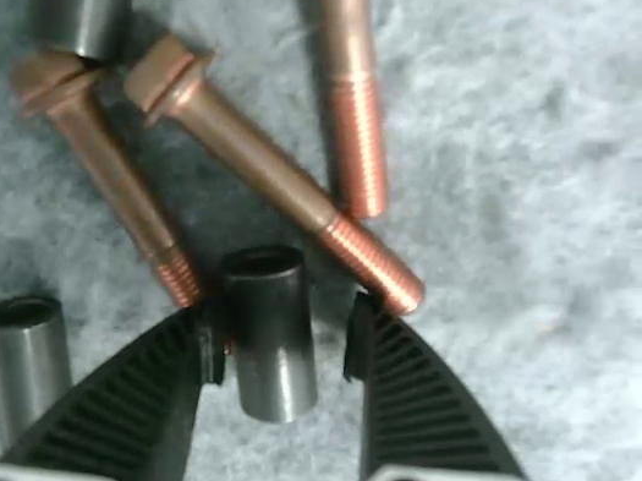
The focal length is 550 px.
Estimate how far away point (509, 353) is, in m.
0.124
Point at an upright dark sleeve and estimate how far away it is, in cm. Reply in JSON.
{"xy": [272, 334], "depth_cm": 10.9}
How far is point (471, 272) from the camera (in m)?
0.119
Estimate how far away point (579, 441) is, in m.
0.129
